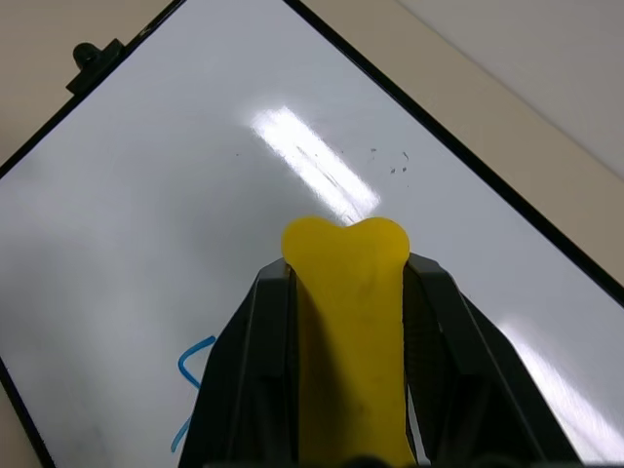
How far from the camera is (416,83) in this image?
0.157 meters

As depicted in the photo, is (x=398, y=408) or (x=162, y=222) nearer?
(x=398, y=408)

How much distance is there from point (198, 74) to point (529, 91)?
0.140 metres

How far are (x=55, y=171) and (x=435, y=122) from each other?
169 mm

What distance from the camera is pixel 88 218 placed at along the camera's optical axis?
169 millimetres

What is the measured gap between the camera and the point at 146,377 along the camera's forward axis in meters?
0.151

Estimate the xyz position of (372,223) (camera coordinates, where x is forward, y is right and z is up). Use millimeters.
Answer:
(91, 16, 2)

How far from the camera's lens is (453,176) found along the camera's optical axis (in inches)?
5.71

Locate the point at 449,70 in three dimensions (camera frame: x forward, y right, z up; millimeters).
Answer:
(158, 59, 67)

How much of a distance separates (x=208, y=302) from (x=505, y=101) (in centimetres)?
14.3

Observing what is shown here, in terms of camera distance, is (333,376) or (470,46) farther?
(470,46)

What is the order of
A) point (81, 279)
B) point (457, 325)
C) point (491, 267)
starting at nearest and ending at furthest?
point (457, 325) → point (491, 267) → point (81, 279)

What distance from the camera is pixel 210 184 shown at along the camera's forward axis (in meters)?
0.162

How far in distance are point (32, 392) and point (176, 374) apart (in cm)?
6.5

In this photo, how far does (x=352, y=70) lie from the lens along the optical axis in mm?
159

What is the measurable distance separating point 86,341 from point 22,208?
7.0cm

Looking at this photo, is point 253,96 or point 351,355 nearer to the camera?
point 351,355

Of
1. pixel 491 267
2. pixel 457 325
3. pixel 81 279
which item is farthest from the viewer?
pixel 81 279

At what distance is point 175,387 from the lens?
5.86 inches

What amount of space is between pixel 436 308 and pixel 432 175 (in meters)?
0.086

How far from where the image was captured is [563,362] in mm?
126

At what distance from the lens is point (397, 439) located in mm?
82

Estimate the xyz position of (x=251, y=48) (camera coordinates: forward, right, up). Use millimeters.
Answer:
(167, -24, 81)
